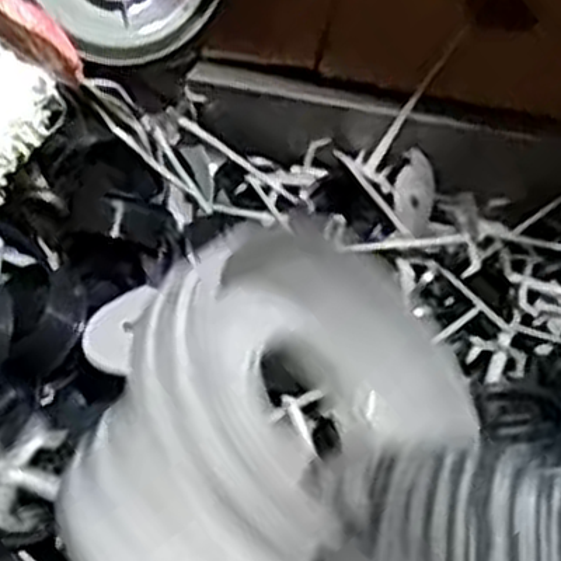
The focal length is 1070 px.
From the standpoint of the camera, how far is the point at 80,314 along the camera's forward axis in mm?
652

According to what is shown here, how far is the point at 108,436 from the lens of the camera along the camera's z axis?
42.1 centimetres

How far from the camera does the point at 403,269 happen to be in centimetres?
83.2

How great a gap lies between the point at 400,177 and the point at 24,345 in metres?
0.349

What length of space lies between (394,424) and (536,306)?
355 millimetres

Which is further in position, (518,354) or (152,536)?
(518,354)

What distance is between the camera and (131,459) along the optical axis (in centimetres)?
40.5

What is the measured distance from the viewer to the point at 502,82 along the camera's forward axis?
91.2 cm

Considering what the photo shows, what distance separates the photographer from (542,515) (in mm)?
359

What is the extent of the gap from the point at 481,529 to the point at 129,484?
13.1 centimetres

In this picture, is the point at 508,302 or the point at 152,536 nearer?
the point at 152,536

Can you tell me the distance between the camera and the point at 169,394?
15.98 inches

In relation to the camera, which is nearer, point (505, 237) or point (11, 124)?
point (11, 124)

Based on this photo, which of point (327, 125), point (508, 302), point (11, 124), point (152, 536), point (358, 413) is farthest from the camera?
point (327, 125)

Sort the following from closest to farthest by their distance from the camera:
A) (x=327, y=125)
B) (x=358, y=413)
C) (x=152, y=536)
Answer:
(x=152, y=536)
(x=358, y=413)
(x=327, y=125)

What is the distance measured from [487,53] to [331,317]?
0.480 metres

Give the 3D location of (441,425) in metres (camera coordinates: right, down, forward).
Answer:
(0.071, 0.065, 0.481)

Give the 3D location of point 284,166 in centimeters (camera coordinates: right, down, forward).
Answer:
(0.2, -9.4, 90.0)

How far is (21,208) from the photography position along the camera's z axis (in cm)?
74.1

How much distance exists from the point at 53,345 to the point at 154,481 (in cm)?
26.2

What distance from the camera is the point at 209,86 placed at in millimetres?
867

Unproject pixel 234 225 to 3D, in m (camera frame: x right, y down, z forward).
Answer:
(-0.033, -0.039, 0.765)

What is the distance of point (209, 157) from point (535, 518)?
579mm
